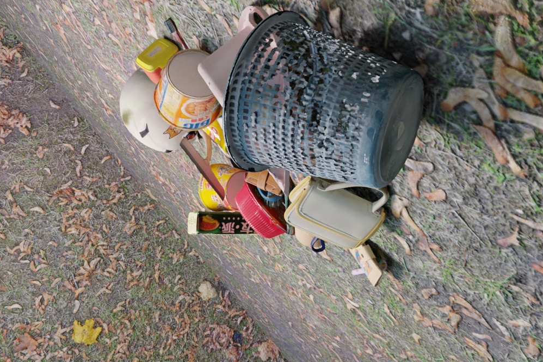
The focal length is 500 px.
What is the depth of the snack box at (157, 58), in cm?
116.9
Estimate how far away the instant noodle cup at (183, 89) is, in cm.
104.8
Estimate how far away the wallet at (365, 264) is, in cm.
107.4
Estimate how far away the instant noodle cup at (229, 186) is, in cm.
135.5
